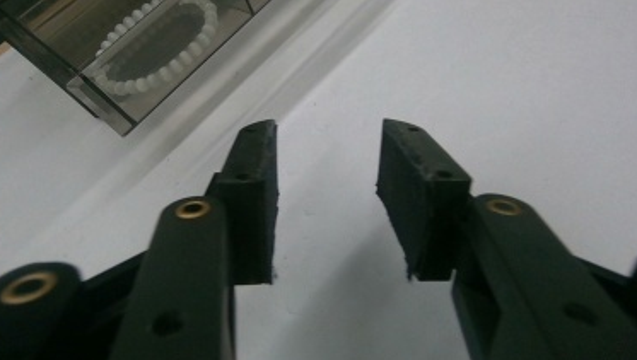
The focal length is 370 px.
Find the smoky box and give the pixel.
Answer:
(118, 48)

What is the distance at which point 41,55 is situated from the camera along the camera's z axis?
177 mm

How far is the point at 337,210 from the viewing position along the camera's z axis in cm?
13.8

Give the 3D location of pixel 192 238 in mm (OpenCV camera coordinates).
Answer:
(-24, 11, 69)

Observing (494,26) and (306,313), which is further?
(494,26)

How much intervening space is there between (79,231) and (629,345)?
0.647 ft

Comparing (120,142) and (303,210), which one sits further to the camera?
(120,142)

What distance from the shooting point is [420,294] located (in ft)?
0.378

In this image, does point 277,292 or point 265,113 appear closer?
point 277,292

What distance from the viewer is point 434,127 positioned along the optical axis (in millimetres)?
145

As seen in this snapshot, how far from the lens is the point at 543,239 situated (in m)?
0.068

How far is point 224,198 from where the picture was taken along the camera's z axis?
0.263 ft

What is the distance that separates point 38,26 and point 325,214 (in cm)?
16.6

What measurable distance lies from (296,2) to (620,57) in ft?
0.531

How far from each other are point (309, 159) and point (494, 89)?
0.078 metres

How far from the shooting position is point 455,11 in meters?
0.175

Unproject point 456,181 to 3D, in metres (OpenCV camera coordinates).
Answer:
(0.029, 0.000, 0.079)

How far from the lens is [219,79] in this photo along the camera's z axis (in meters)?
0.202
